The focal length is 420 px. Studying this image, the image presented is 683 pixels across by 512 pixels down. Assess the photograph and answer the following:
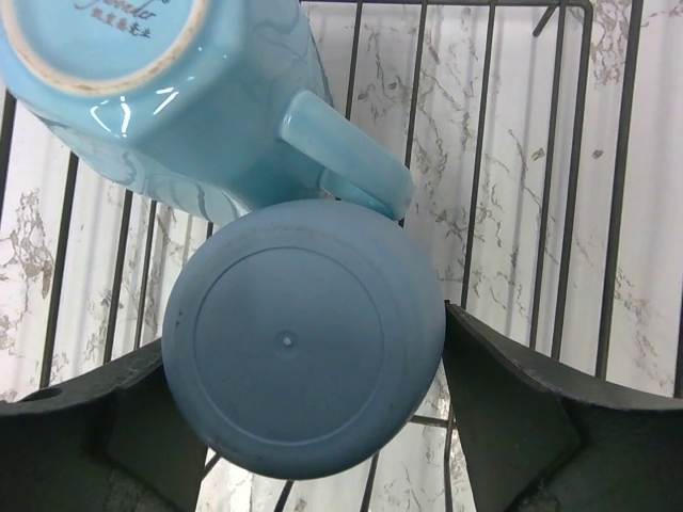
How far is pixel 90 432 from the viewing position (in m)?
0.064

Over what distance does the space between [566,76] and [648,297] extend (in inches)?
4.46

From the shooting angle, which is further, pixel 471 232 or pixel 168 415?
pixel 471 232

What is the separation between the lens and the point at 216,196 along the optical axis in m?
0.126

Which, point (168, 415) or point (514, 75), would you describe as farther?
point (514, 75)

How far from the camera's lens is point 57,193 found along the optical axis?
23.6 centimetres

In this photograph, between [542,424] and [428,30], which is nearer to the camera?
[542,424]

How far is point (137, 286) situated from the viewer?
227 millimetres

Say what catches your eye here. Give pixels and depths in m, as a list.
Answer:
- upturned plain cup (289, 309): 0.083 m
- mug (161, 96): 0.086 m

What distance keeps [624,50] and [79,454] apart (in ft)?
0.853

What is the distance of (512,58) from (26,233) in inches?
11.13

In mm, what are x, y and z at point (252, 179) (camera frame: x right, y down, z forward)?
(-26, -23, 122)

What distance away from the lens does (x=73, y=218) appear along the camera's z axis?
0.769 feet

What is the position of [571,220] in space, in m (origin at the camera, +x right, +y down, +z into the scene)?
(0.112, -0.018, 0.200)

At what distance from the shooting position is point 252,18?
0.088m

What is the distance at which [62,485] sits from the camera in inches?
2.39

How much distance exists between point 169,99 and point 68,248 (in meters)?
0.190

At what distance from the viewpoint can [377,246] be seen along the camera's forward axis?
8.5 centimetres
